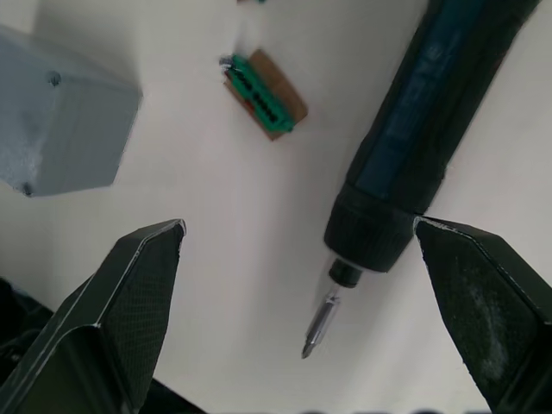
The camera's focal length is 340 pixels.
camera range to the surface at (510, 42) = 12.4cm.
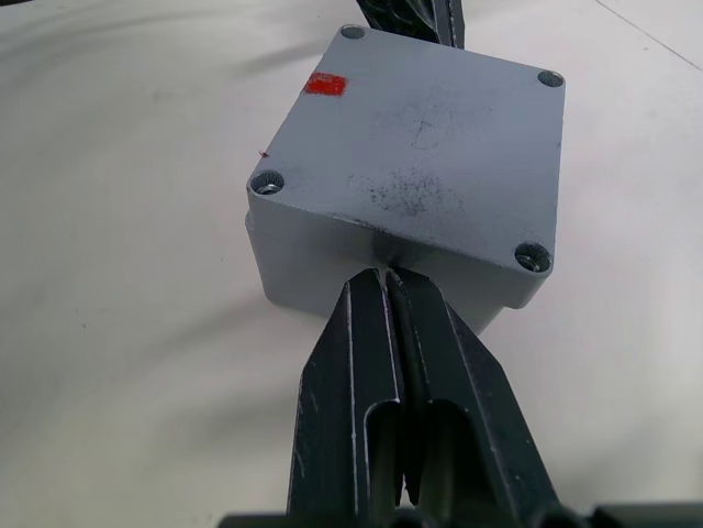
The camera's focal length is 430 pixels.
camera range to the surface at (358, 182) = 9.9cm.
